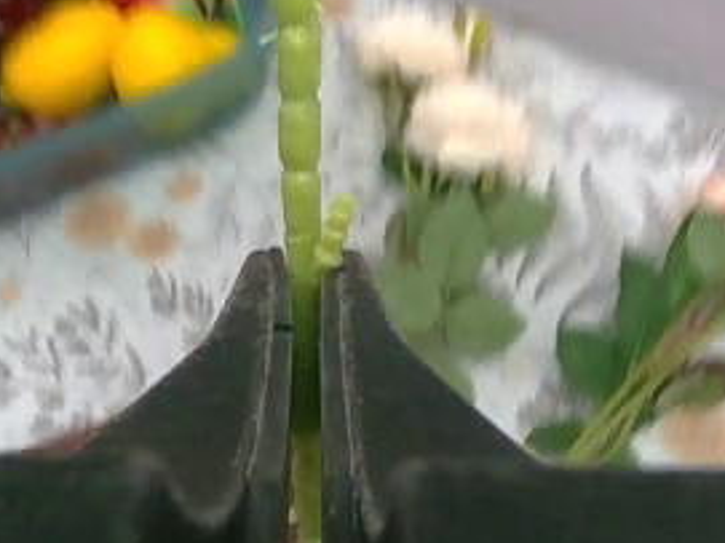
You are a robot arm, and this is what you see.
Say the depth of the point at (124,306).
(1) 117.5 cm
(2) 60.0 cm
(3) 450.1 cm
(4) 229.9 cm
2

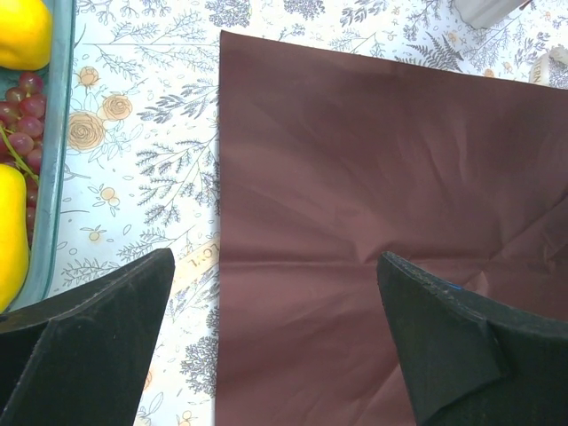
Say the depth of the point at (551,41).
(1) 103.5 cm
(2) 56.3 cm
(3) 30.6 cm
2

